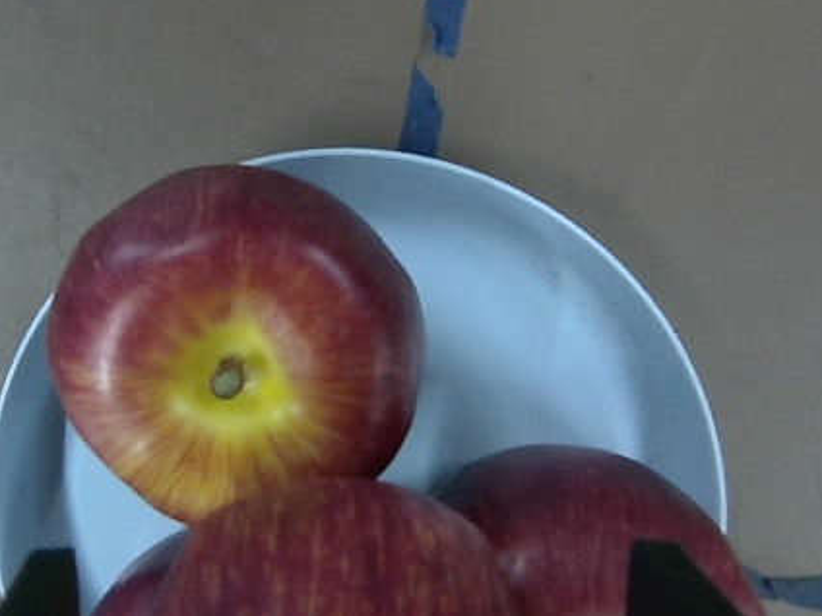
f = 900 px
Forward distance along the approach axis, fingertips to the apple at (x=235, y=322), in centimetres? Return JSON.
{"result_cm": 1.4}
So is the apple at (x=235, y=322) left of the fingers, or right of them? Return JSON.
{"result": "left"}
